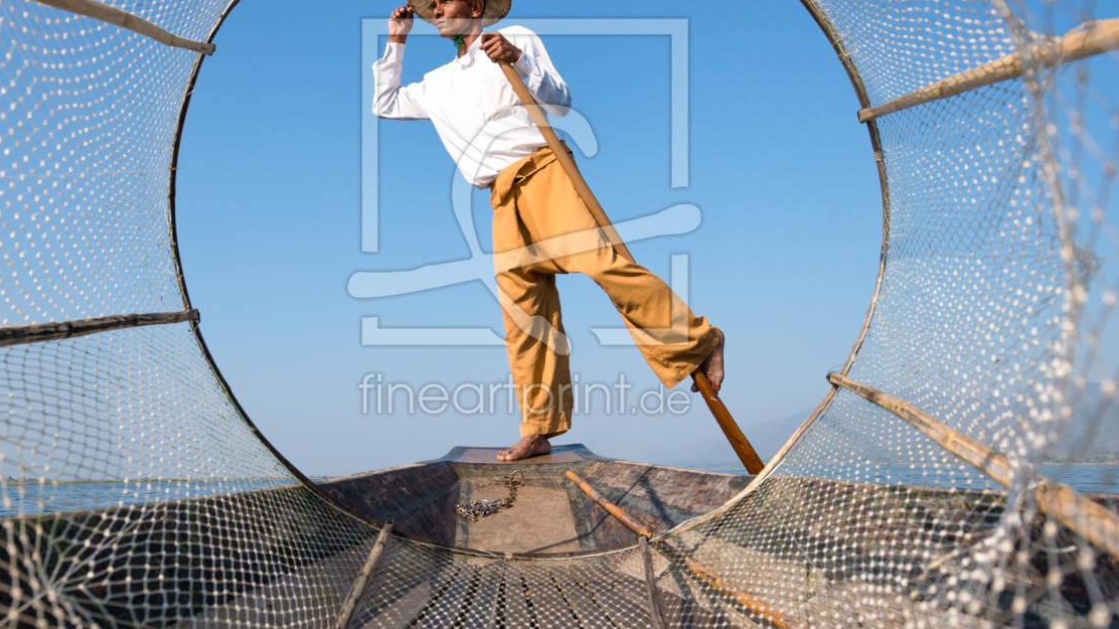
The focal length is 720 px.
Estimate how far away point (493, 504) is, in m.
4.008
